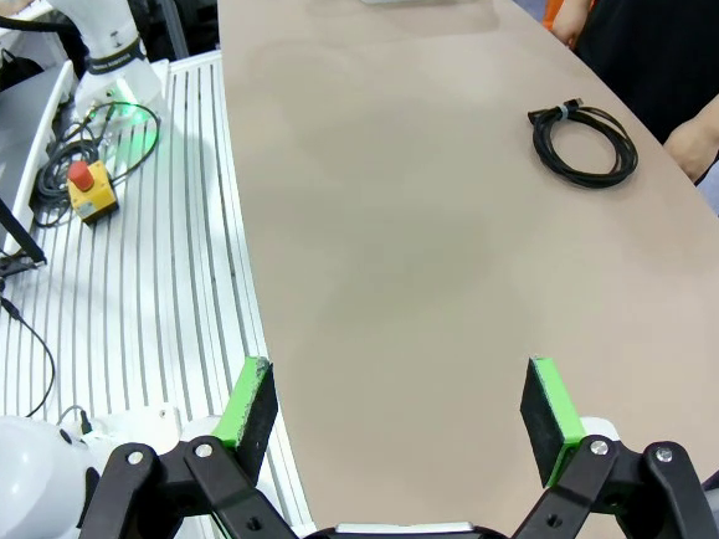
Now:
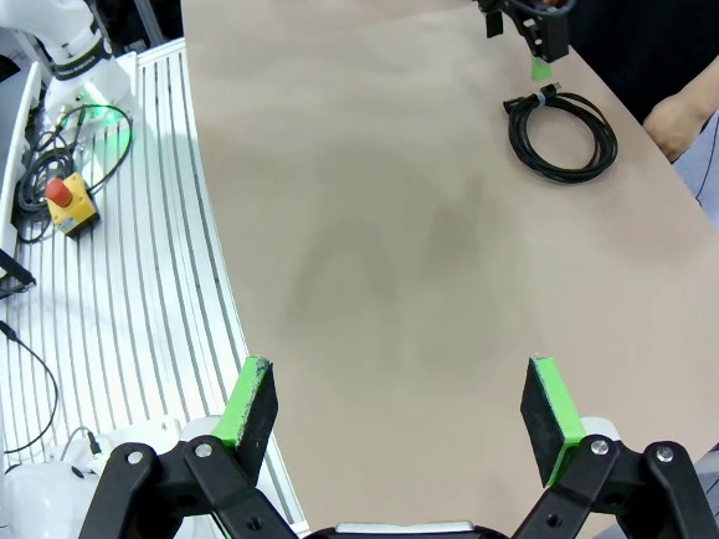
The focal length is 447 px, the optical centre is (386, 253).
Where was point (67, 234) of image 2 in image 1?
[84, 220]
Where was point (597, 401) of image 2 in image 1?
[623, 397]
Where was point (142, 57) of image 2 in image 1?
[174, 65]
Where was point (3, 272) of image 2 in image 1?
[15, 247]
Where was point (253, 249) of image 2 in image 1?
[277, 230]
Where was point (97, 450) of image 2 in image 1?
[88, 429]
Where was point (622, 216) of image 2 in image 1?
[643, 222]
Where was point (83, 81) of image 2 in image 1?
[116, 77]
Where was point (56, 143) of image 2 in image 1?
[83, 134]
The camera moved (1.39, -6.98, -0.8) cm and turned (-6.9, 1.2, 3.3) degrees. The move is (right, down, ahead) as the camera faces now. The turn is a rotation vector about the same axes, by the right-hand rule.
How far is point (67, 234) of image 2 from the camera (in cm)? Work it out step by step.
Same point in image 1: (84, 220)
Lens distortion: too large to triangulate
Estimated depth ≈ 63.0 cm
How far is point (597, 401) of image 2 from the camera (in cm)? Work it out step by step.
Same point in image 1: (623, 397)
Lens distortion: too large to triangulate
Estimated depth ≈ 39.9 cm
